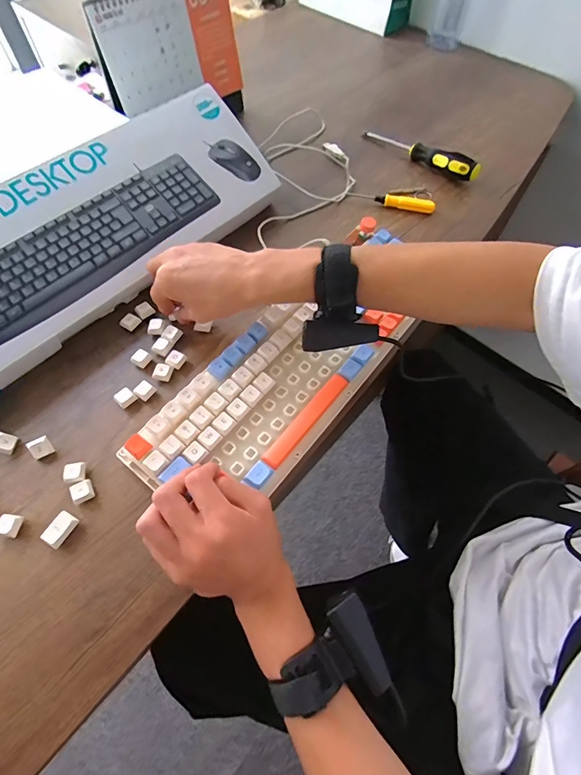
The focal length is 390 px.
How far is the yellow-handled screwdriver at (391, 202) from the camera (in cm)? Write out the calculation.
Edges: (348, 193), (435, 210)
Physical size across the line of sight ≈ 12.7 cm
Apparent size = √((435 − 348)² + (210 − 193)²) = 89 px
Depth = focal length × physical size ÷ apparent size = 390 × 12.7 ÷ 89 = 55.7 cm
